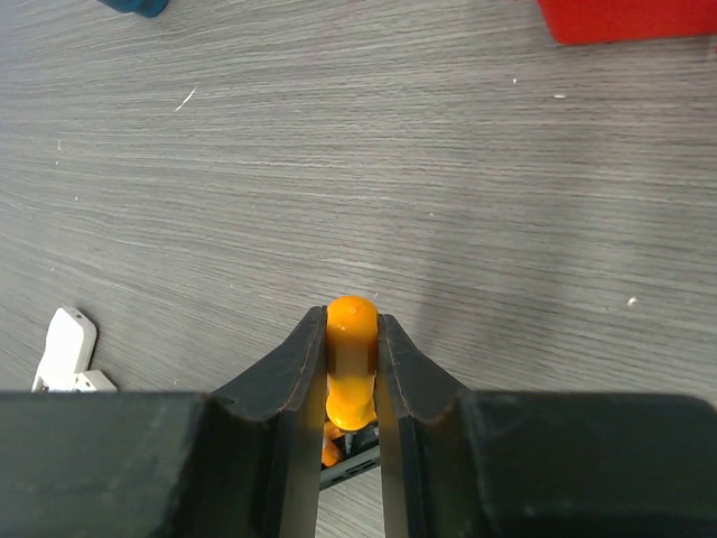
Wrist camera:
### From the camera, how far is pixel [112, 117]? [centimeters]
37

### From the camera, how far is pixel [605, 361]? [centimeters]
17

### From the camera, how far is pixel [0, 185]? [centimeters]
48

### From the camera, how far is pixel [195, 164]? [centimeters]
31

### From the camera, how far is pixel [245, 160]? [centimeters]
28

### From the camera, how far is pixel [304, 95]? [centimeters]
26

